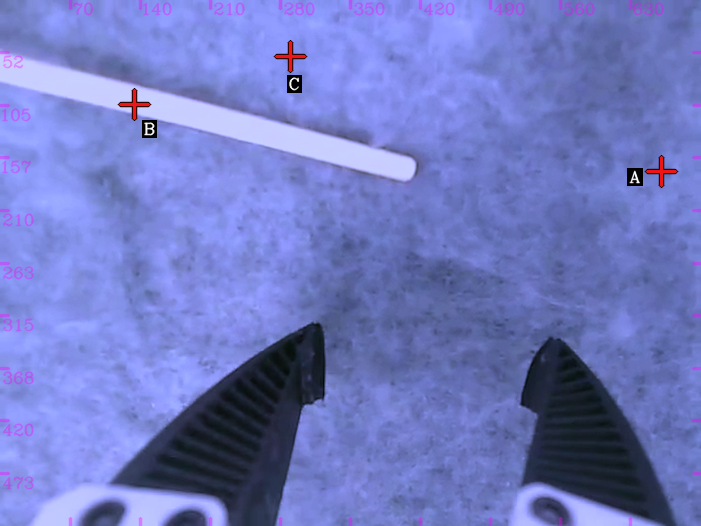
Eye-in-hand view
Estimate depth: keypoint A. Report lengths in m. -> 0.121 m
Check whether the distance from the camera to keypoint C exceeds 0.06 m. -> yes
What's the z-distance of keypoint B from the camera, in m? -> 0.109 m
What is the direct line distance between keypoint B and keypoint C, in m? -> 0.036 m
